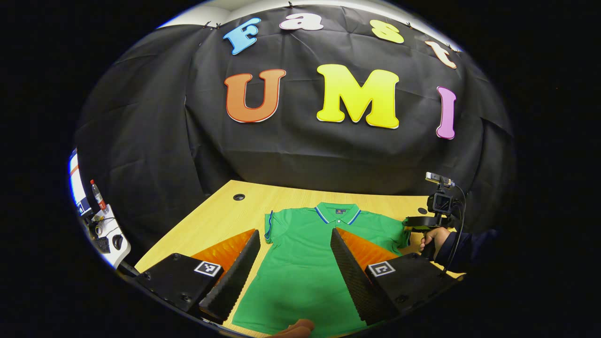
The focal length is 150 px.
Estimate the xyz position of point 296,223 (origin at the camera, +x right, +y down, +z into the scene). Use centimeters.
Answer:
(-0.6, 18.5, 45.6)

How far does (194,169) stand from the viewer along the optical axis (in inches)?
27.17

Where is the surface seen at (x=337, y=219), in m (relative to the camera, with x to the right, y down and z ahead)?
(0.130, 0.179, 0.468)

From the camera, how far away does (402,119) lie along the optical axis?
0.47m

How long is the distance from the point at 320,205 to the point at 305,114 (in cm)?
39.9

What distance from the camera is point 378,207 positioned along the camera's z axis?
0.52 metres

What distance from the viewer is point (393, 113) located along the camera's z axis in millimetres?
466

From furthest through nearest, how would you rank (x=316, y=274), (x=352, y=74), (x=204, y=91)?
(x=204, y=91), (x=352, y=74), (x=316, y=274)

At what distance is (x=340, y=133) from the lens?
21.35 inches

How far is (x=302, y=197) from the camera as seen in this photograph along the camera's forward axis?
60.9cm

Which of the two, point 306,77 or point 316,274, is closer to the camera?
point 316,274

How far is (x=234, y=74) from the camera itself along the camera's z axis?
0.52m

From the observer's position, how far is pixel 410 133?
0.48 metres

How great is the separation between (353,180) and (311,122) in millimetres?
328

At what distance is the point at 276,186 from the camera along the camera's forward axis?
2.251ft

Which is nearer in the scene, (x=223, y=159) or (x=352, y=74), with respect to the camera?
(x=352, y=74)

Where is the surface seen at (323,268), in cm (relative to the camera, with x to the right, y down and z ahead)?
(5.7, 25.6, 28.5)

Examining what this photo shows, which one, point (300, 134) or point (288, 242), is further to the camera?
point (300, 134)

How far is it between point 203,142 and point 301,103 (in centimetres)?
54.2

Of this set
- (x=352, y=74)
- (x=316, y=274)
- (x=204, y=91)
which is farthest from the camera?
(x=204, y=91)

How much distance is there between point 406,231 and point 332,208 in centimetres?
28.6

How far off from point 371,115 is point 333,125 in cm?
15.9

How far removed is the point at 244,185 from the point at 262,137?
0.27 metres
